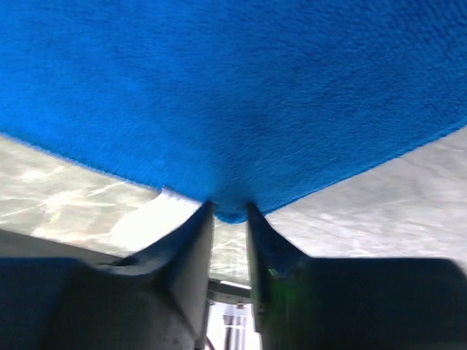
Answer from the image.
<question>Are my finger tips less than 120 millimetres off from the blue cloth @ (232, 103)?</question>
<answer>yes</answer>
